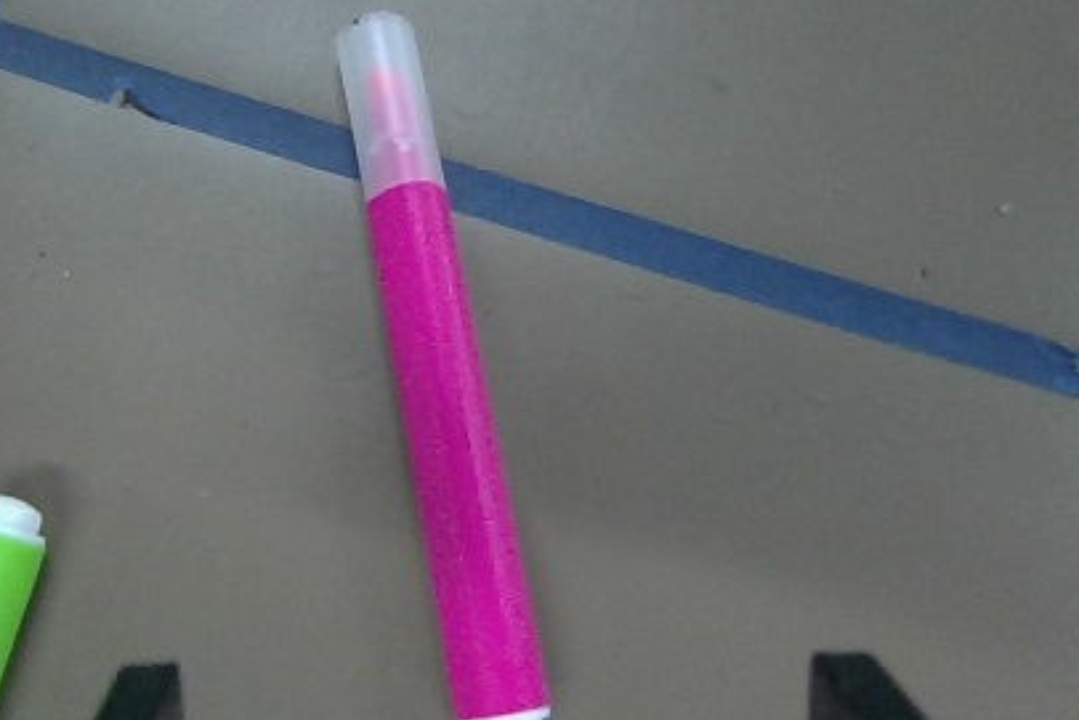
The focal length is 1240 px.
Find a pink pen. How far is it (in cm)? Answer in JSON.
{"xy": [490, 636], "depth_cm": 20.5}
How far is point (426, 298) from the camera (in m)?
0.22
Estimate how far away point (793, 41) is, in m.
0.25
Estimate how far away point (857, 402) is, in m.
0.23
